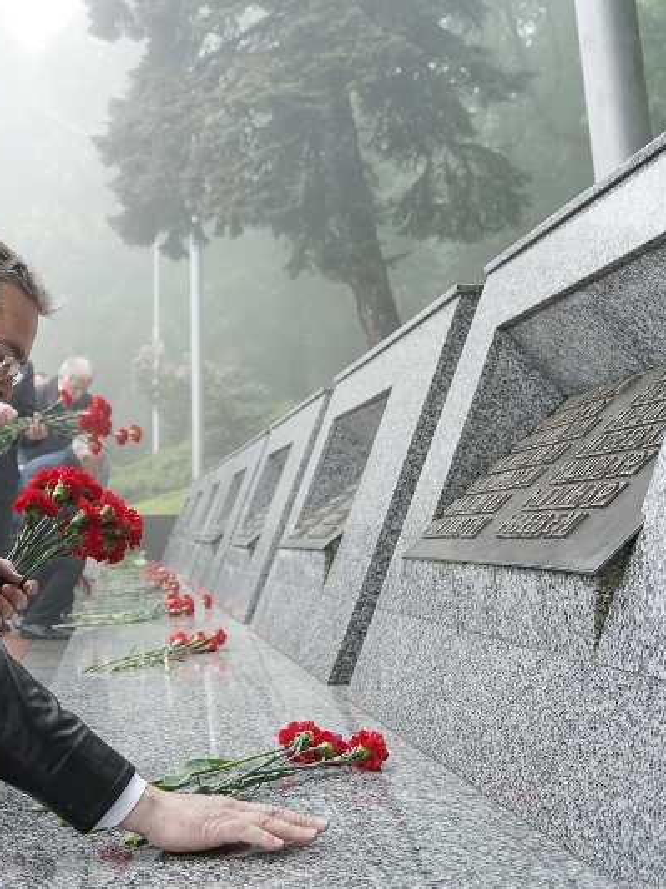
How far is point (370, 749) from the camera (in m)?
2.613
